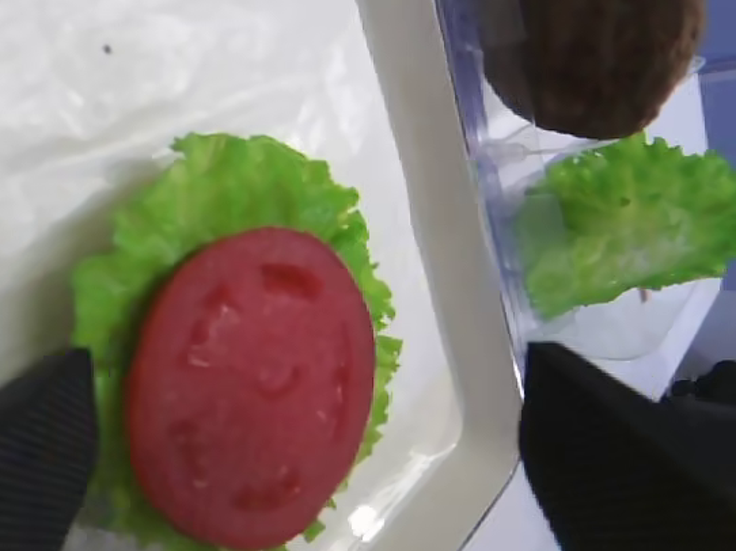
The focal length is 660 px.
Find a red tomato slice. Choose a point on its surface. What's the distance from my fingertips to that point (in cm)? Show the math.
Where the fingertips would meet: at (311, 390), depth ≈ 12.1 cm
Red tomato slice: at (247, 398), depth ≈ 17.2 cm
Forward = object depth − fingertip depth = 17.2 − 12.1 = 5.1 cm
Right of the fingertips ≈ -1.6 cm
Down from the fingertips ≈ 1.4 cm
Total distance = √(forward² + right² + down²) = √(5.1² + (-1.6)² + 1.4²) = 5.5 cm
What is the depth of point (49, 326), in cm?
16.4
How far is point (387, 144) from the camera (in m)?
0.257
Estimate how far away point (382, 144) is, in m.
0.255
